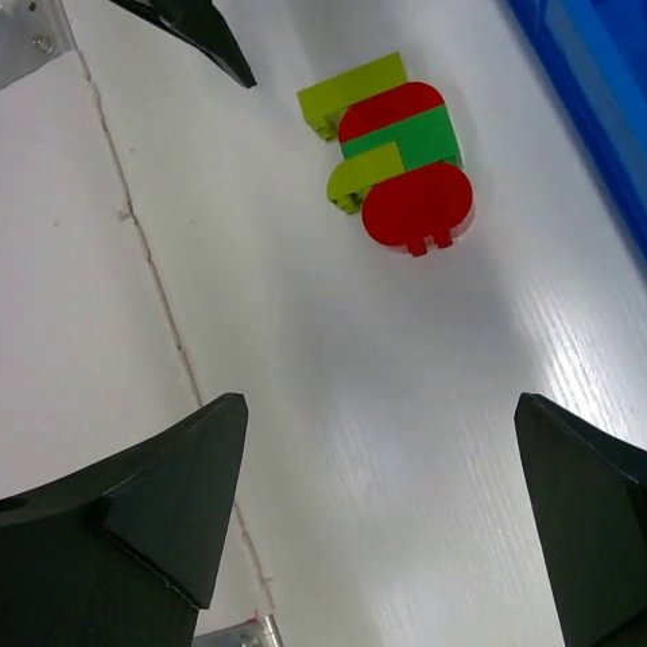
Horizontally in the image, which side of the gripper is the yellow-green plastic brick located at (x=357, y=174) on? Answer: Left
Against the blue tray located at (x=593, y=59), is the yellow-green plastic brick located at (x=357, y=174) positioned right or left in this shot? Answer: Left
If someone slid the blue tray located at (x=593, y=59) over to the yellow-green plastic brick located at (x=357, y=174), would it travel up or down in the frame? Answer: Down
